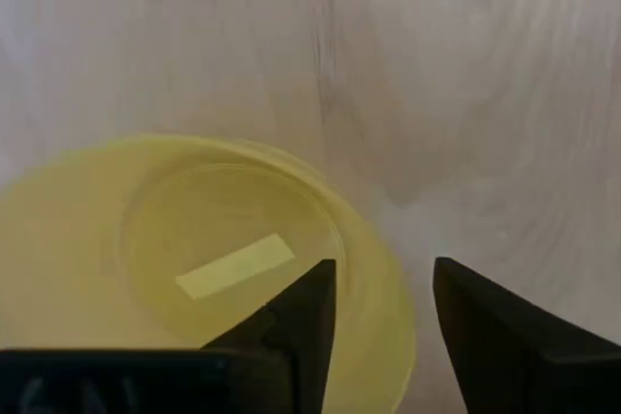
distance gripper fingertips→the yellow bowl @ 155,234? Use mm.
79 mm
